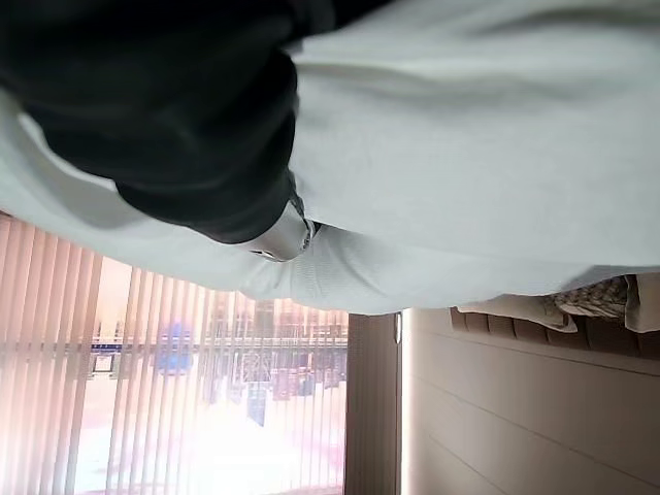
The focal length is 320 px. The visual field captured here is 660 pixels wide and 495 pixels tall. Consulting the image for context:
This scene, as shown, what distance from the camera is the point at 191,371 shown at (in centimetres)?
184.5

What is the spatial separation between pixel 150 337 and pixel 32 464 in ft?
2.577

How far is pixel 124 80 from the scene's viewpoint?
0.359 feet

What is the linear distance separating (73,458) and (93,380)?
391 millimetres

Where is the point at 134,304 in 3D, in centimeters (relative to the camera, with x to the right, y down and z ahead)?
(-97.5, 22.8, 177.8)

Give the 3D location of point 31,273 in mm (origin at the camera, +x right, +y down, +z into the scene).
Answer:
(-1416, 55, 1639)

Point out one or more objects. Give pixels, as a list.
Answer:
- beige panelled wall (516, 413)

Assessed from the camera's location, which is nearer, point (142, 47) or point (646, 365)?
point (142, 47)

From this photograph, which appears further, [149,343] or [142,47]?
[149,343]

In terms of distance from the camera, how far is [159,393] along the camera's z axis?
5.863 ft

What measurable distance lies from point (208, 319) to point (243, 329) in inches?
8.33

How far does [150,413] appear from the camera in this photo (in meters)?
1.767

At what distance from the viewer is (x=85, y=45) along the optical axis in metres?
0.101

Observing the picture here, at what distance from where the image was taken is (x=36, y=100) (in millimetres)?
116

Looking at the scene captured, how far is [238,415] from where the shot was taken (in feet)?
6.248

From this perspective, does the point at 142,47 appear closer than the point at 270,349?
Yes

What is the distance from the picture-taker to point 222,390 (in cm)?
188.7

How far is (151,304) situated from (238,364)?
0.598 meters
